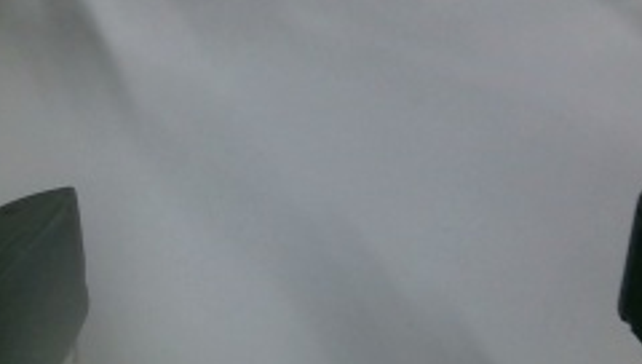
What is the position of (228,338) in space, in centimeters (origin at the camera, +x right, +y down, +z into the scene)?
(-2.6, 4.3, 15.9)

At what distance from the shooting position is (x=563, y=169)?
0.586ft

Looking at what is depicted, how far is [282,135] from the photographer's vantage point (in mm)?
202

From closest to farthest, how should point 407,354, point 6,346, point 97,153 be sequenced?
point 6,346 → point 407,354 → point 97,153

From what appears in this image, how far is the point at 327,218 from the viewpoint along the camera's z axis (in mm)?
179

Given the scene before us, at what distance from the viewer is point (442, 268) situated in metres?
0.164

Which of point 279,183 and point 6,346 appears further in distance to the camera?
point 279,183

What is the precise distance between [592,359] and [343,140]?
0.320ft

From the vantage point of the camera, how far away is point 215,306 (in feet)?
0.544

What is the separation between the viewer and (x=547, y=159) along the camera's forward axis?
7.15 inches

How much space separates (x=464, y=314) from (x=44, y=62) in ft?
0.654

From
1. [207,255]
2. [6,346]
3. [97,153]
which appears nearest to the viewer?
[6,346]

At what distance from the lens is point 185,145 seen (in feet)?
0.672

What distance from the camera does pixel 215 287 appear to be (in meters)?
0.169

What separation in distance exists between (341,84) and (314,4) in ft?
0.167

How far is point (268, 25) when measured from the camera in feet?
0.787

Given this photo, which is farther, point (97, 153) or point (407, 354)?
point (97, 153)

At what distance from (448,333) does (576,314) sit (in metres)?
0.033

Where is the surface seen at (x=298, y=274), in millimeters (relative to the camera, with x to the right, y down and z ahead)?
(-7, 27, 169)

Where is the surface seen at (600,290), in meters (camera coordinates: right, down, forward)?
(0.073, 0.028, 0.154)

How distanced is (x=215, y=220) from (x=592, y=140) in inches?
4.75

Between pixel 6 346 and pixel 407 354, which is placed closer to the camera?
pixel 6 346

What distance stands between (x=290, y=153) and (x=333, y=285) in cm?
5.2
